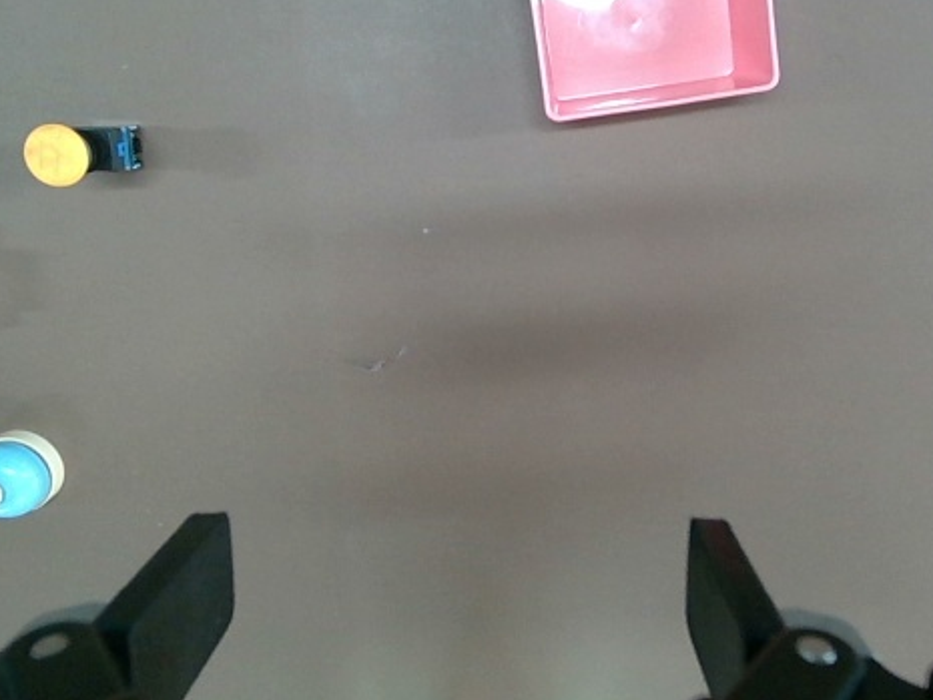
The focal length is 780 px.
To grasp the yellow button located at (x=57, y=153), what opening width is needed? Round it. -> Roughly 4 cm.
